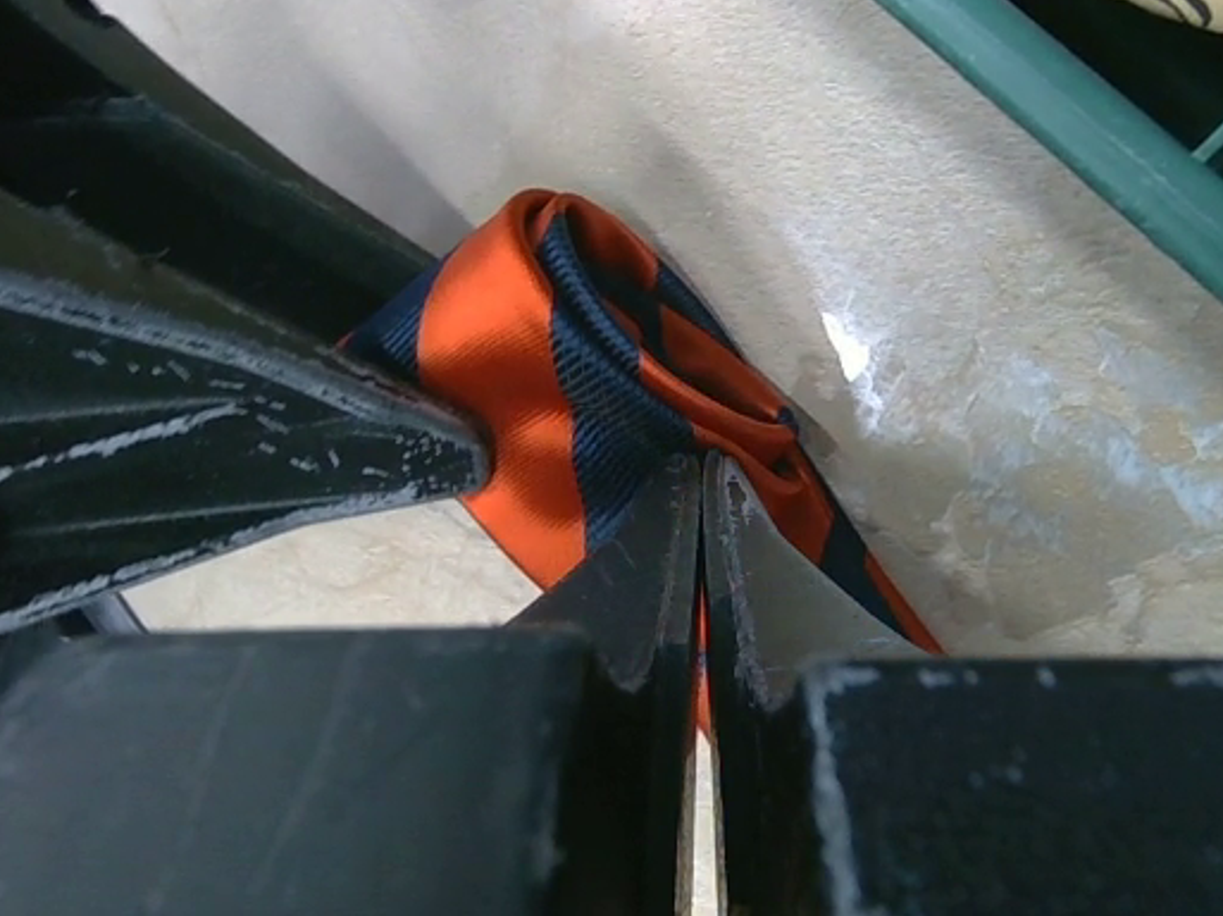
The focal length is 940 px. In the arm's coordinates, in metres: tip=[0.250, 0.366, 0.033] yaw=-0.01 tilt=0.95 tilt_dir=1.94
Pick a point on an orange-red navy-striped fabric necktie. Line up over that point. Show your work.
Orange-red navy-striped fabric necktie: pixel (551, 325)
Going straight down, the gripper lands at: (756, 460)
Error right in the picture ≈ -0.009 m
Error up in the picture ≈ 0.024 m
Picture right, in the arm's axes = (cos(yaw), sin(yaw)) = (cos(-0.01), sin(-0.01)) = (1.000, -0.010)
Picture up, in the arm's axes = (-sin(yaw), cos(yaw)) = (0.010, 1.000)
Move = error right × picture right + error up × picture up = -0.009 × (1.000, -0.010) + 0.024 × (0.010, 1.000) = (-0.009, 0.024) m
Target = tip + move = (0.250, 0.366) + (-0.009, 0.024) = (0.241, 0.390) m
Length of the move = √((-0.009)² + 0.024²) = 0.026 m
Lined up before the move (within 0.02 m)? 0.026 ≥ 0.02, so no
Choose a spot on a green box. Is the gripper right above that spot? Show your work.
Green box: pixel (1064, 91)
Going straight down, the gripper lands at: (756, 460)
Error right in the picture ≈ 0.063 m
Error up in the picture ≈ 0.038 m
Picture right, in the arm's axes = (cos(yaw), sin(yaw)) = (cos(-0.01), sin(-0.01)) = (1.000, -0.010)
Picture up, in the arm's axes = (-sin(yaw), cos(yaw)) = (0.010, 1.000)
Move = error right × picture right + error up × picture up = 0.063 × (1.000, -0.010) + 0.038 × (0.010, 1.000) = (0.063, 0.037) m
Target = tip + move = (0.250, 0.366) + (0.063, 0.037) = (0.313, 0.403) m
Length of the move = √(0.063² + 0.037²) = 0.073 m
Lined up (within 0.02 m)? 0.073 ≥ 0.02, so no
